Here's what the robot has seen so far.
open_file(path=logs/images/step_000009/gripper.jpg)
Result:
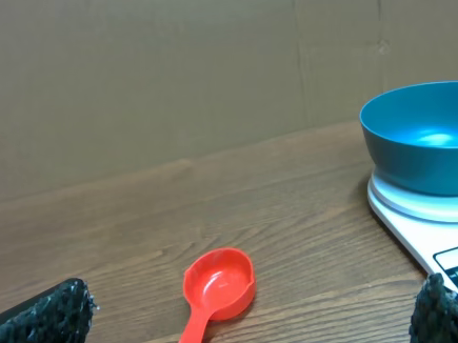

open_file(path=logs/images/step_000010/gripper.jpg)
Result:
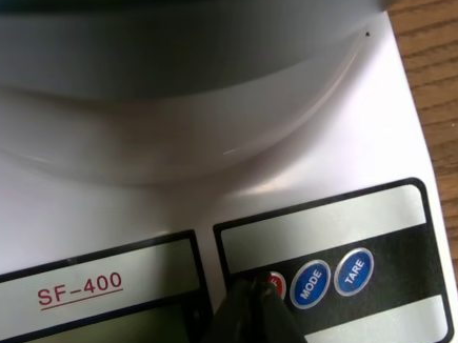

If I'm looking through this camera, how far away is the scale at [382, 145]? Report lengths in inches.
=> 4.1 inches
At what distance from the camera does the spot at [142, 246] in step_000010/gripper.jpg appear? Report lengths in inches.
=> 3.9 inches
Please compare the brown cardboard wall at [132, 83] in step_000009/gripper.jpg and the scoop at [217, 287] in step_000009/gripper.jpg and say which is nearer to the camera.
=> the scoop
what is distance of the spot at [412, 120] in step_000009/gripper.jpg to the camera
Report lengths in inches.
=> 15.5 inches
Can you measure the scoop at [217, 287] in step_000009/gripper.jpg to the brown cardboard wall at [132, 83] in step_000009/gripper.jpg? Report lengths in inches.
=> 14.9 inches
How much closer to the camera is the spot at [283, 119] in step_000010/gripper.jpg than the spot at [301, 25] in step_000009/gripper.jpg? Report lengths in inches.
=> 17.2 inches
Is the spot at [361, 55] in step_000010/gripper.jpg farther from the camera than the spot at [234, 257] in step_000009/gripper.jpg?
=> no
